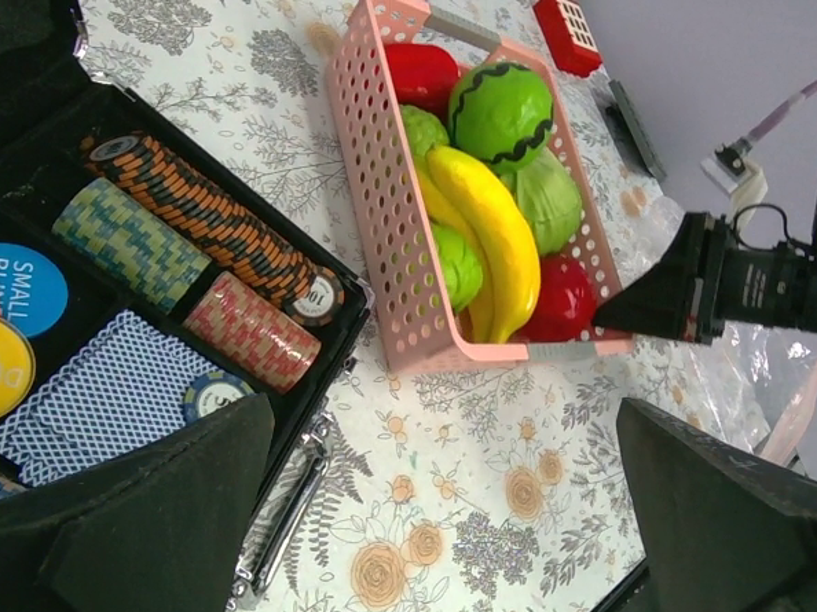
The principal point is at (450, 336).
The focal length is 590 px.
- In inches, how far is the yellow banana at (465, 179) from the fingertips along x, y and z, given camera axes x forward, y right, z down? Positive values mean it lies in that axis's positive direction from the fingertips.
= (9.5, 0.5, -4.8)
